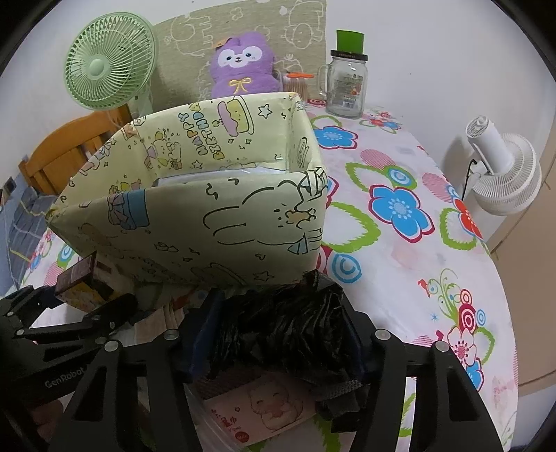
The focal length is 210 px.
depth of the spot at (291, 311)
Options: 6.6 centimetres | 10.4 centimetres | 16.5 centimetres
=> 10.4 centimetres
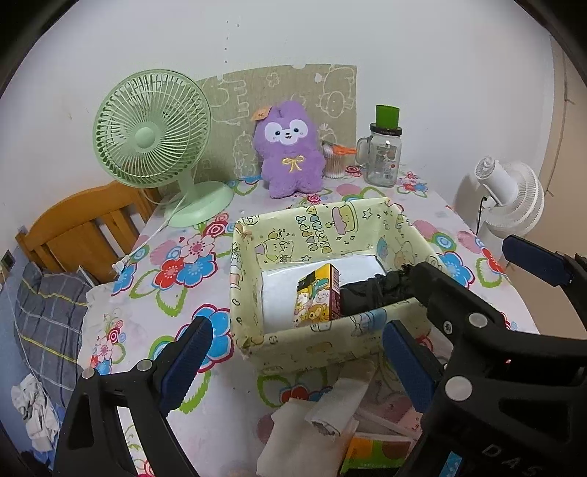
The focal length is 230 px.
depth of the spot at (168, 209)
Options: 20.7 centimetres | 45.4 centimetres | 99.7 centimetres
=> 45.4 centimetres
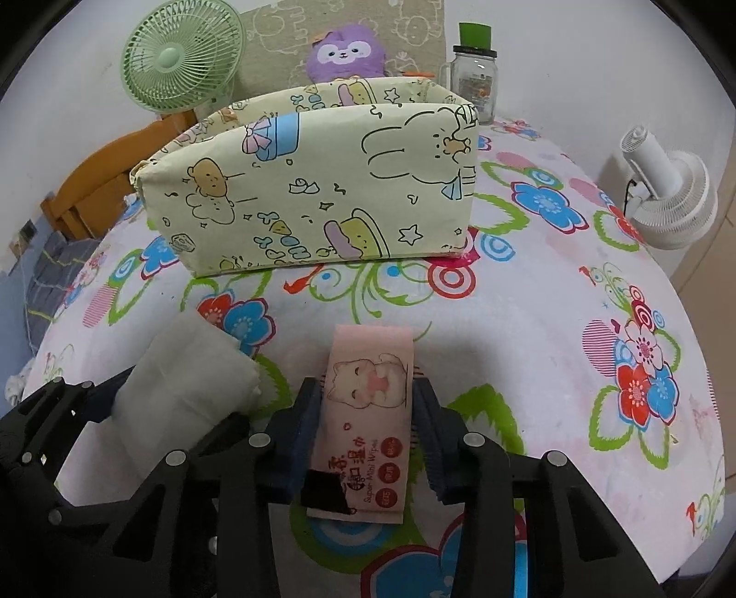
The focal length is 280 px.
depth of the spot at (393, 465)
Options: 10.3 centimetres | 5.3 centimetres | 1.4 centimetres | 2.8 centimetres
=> 10.3 centimetres
